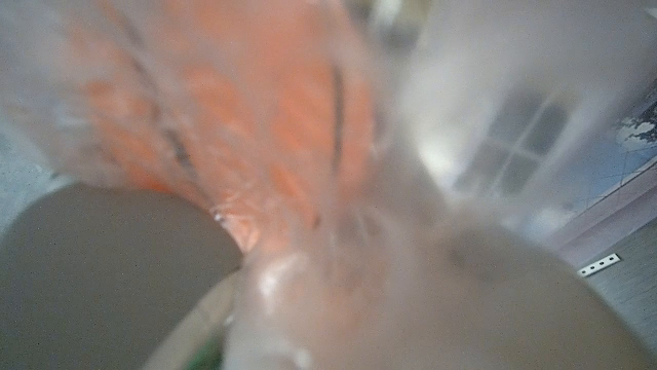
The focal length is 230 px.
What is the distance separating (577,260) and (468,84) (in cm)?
58.8

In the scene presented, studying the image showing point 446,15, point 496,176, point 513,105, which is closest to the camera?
point 446,15

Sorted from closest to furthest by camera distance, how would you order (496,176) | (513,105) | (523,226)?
(513,105)
(496,176)
(523,226)

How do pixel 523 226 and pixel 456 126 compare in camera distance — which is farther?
pixel 523 226

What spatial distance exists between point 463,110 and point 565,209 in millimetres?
420

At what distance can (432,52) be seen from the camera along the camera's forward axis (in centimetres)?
38.0

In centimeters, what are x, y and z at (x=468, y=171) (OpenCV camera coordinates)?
(29.6, -3.7, 46.8)

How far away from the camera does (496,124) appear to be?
43.1 cm

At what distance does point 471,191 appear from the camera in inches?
19.29

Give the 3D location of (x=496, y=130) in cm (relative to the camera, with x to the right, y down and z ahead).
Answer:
(32.9, -10.7, 43.6)

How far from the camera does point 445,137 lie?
0.436m

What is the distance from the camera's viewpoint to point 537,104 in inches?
16.67

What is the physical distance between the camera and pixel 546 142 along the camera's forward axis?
46.4 centimetres

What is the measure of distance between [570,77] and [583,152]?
18.3 cm

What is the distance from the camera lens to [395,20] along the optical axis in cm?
36.7

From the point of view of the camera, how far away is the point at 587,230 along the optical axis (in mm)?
572

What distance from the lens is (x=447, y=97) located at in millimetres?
406

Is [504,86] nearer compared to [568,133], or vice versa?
[504,86]

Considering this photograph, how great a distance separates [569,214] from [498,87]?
414mm

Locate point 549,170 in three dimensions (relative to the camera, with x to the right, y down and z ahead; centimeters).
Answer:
(49.6, -4.2, 50.1)

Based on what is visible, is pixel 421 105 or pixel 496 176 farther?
pixel 496 176

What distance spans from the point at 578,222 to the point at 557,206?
0.066m

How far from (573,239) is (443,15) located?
2.079ft
